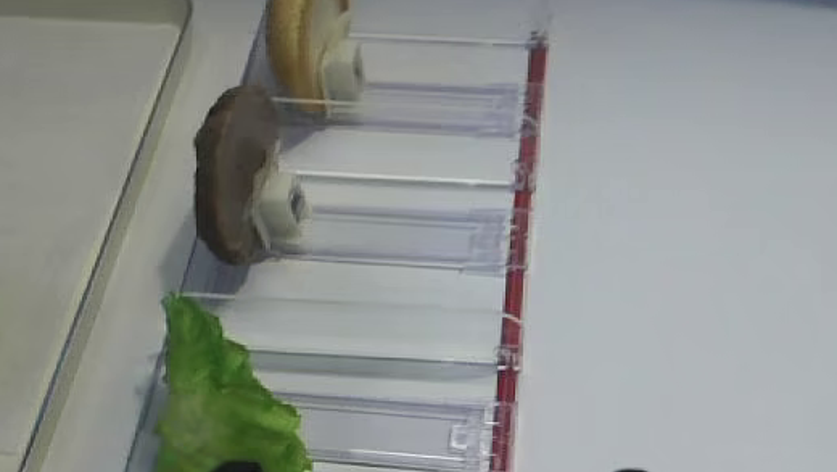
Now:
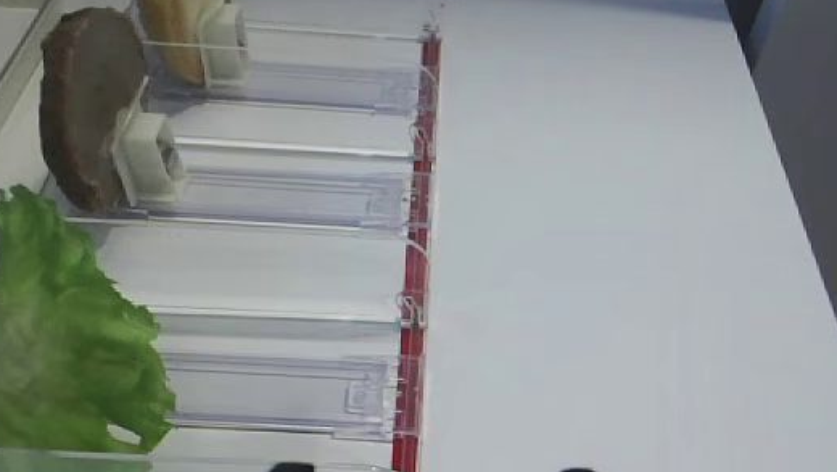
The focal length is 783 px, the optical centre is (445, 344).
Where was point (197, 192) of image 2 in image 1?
[321, 231]
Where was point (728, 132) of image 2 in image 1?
[832, 154]
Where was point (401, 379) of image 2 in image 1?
[496, 423]
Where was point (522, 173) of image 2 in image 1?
[618, 204]
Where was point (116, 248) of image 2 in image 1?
[255, 286]
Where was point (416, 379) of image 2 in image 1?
[509, 424]
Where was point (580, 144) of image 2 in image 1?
[678, 170]
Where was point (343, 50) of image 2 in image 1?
[452, 64]
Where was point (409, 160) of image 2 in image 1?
[511, 189]
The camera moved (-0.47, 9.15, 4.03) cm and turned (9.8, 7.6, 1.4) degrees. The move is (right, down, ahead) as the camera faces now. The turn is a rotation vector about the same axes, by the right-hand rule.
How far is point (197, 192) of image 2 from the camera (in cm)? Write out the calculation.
In image 1: (321, 231)
Lens distortion: small
Without the rotation = (321, 231) rotated by (-9.8, -7.6, -1.4) degrees = (212, 369)
Shift in y = 369 − 192 = 177 px
Pixels from centre = 369 − 344 = 25 px
Depth = (focal length × move down − pixels from centre × move ahead) ÷ shift = (783 × 9.15 − 25 × 4.03) ÷ 177 = (7164.45 − 100.75) ÷ 177 = 7063.7 ÷ 177 = 39.9 cm
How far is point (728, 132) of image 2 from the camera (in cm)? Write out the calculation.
In image 1: (832, 154)
Lens distortion: small
Without the rotation = (832, 154) rotated by (-9.8, -7.6, -1.4) degrees = (699, 290)
Shift in y = 290 − 132 = 158 px
Pixels from centre = 290 − 344 = -54 px
Depth = (focal length × move down − pixels from centre × move ahead) ÷ shift = (783 × 9.15 − (-54) × 4.03) ÷ 158 = (7164.45 − (-217.62)) ÷ 158 = 7382.07 ÷ 158 = 46.7 cm
